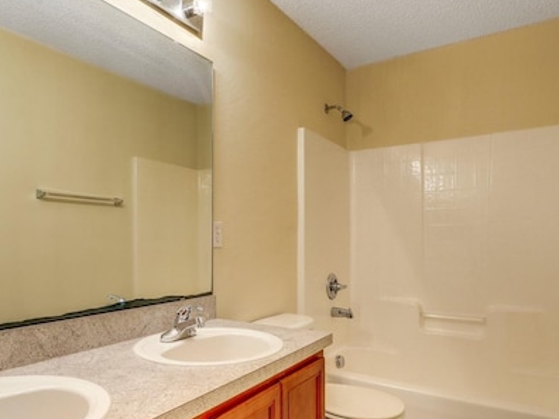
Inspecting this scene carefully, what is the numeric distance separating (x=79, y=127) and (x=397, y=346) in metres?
2.49

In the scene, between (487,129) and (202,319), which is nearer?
(202,319)

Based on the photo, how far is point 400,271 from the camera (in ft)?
9.70

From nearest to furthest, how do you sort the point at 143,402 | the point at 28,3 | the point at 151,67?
the point at 143,402 → the point at 28,3 → the point at 151,67

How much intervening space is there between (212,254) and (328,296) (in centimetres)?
119

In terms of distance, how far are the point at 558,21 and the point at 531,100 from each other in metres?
0.45

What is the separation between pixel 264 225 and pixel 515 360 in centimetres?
177

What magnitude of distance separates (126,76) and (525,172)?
239 cm

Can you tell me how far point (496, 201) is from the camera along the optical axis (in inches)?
108

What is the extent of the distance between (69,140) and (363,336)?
245cm

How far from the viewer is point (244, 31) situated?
6.86ft

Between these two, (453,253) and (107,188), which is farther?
(453,253)

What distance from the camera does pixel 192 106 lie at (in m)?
1.73

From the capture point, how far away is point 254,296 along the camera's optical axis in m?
2.02

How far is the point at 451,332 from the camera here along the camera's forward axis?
276cm

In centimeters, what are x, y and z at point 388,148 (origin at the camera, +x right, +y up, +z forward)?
(76, 42, 307)

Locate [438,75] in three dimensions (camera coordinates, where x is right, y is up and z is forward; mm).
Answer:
(1044, 885, 2949)

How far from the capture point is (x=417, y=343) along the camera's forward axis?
282cm

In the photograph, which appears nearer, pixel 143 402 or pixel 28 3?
pixel 143 402

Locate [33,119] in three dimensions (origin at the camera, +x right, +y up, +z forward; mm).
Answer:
(-702, 255, 1117)

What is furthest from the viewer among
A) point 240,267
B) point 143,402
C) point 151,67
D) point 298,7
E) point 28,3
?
point 298,7

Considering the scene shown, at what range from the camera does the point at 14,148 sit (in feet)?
3.47

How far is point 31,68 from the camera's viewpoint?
114 cm
